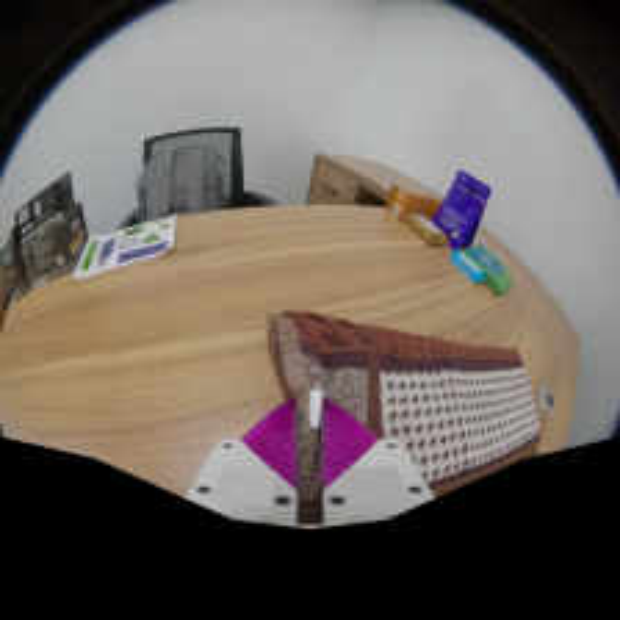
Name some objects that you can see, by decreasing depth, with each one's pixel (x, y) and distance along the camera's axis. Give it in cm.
- wooden drawer cabinet: [333, 178]; 101.1 cm
- gray backpack: [189, 181]; 63.9 cm
- black office chair: [170, 150]; 59.6 cm
- orange box: [399, 200]; 53.0 cm
- purple pouch: [460, 217]; 47.1 cm
- blue packet: [463, 261]; 42.7 cm
- green packet: [496, 278]; 40.5 cm
- white printed paper: [139, 242]; 31.4 cm

